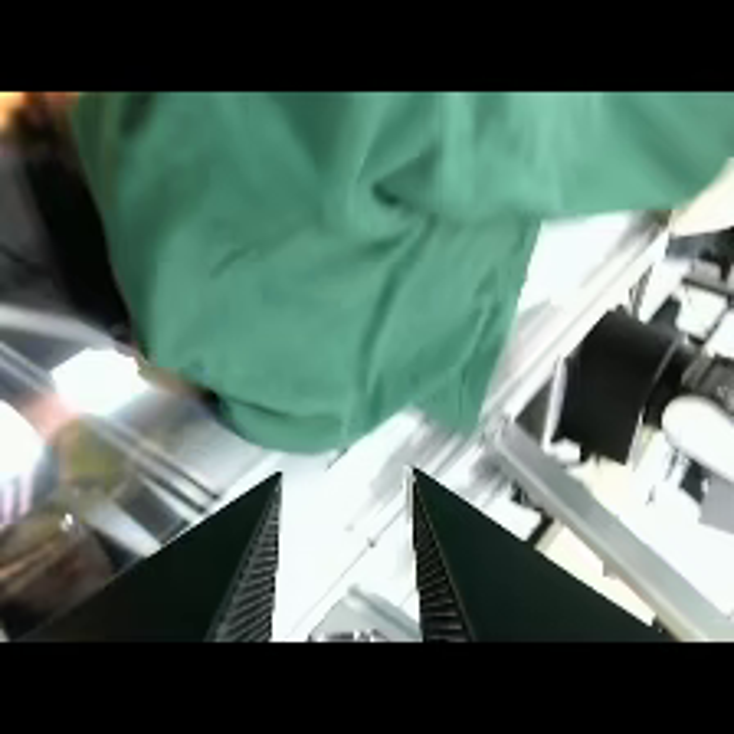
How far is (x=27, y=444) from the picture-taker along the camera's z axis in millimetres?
274

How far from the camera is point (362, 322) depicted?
409 mm

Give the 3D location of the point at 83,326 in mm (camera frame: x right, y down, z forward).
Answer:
(-89, -19, 271)

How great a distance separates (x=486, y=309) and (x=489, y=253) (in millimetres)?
42

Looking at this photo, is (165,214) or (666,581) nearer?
(165,214)

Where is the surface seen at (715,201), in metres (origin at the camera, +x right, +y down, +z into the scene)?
(0.374, -0.179, 0.787)

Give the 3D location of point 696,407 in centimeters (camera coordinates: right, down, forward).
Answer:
(28.9, 2.3, 64.2)

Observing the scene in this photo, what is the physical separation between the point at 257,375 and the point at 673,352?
0.449 m

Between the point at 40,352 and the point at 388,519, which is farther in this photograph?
the point at 388,519

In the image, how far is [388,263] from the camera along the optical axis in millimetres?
402

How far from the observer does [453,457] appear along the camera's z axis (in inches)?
22.89

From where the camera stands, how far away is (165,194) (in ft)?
0.769

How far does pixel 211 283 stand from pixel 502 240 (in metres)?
0.270

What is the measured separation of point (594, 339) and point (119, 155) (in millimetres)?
540

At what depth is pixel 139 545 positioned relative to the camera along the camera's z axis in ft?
1.132

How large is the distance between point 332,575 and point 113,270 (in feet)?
0.959

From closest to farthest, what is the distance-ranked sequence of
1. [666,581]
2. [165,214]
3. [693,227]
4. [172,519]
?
1. [165,214]
2. [172,519]
3. [666,581]
4. [693,227]

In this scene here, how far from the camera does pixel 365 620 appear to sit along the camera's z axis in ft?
1.580

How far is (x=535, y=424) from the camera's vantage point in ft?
2.304

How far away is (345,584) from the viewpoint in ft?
1.635

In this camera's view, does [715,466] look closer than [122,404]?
No

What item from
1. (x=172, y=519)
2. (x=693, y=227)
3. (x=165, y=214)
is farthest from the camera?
(x=693, y=227)
